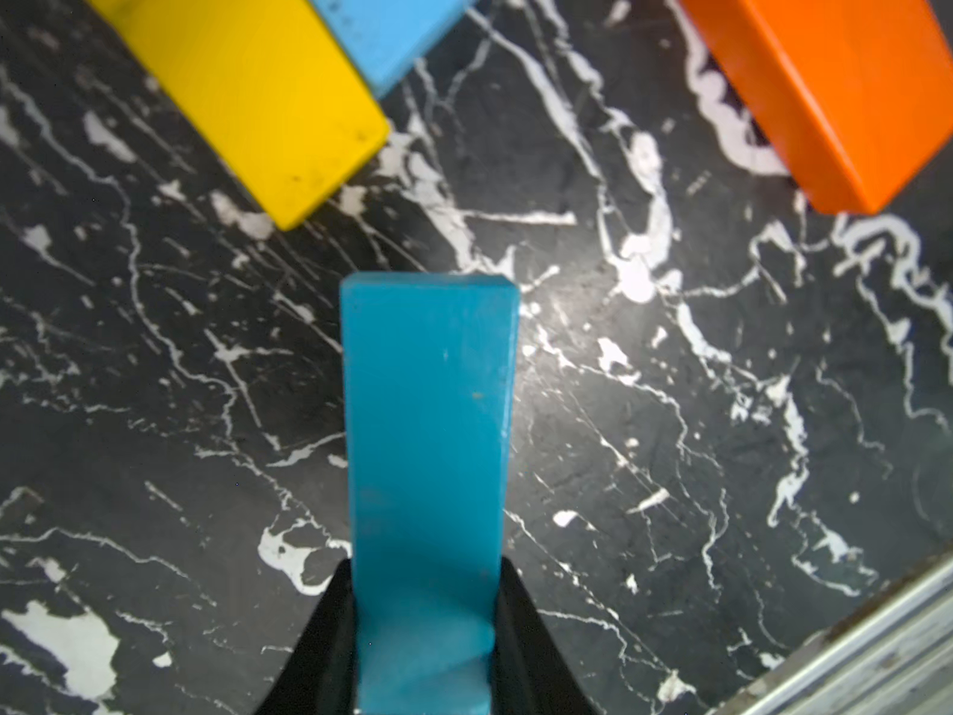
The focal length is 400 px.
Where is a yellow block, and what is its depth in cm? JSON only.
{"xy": [248, 61], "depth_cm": 7.2}
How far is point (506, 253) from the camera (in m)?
0.102
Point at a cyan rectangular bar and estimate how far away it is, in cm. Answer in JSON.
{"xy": [412, 612], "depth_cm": 7.6}
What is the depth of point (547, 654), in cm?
6.8
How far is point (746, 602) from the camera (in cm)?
15.6
